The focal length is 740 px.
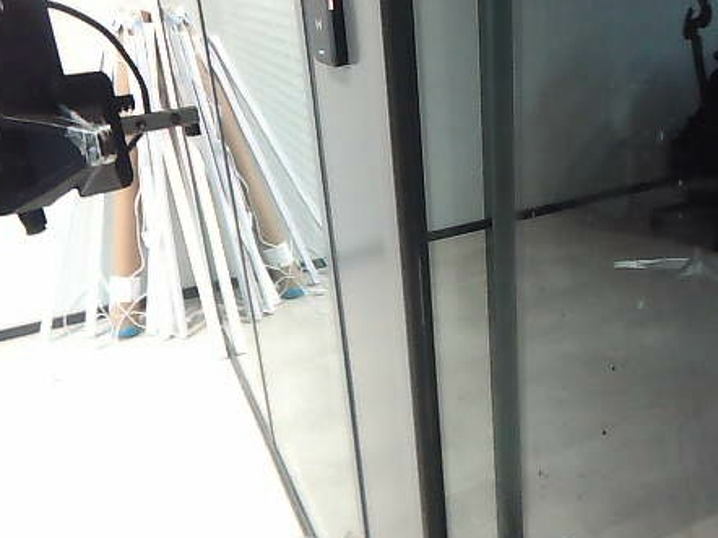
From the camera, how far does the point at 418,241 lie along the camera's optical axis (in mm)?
702

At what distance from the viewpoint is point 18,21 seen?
1.185 ft

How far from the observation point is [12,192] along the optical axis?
35.8cm

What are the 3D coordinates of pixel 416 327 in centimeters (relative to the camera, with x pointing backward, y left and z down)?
(-73.2, -5.7, 5.8)

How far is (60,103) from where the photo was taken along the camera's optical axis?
373 mm

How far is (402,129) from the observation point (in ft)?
2.156

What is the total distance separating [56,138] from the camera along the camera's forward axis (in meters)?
0.345

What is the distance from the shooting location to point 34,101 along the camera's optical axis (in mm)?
366

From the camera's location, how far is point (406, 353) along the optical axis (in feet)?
2.452

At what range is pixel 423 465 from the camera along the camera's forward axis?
797 millimetres
